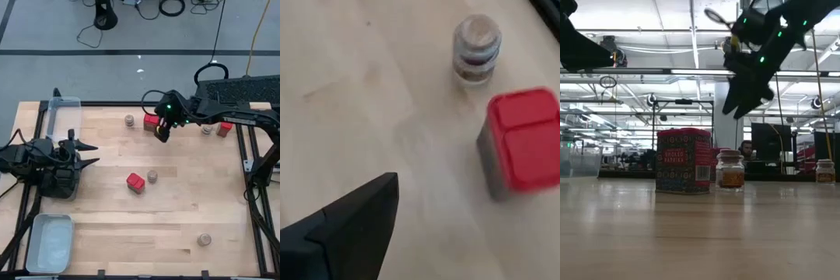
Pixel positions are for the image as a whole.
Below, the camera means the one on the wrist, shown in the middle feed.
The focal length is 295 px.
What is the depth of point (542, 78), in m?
0.29
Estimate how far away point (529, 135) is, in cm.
18.6
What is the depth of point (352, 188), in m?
0.25
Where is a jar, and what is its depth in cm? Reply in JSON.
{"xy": [478, 45], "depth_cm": 23.1}
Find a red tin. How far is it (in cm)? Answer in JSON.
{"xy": [528, 146], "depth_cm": 18.3}
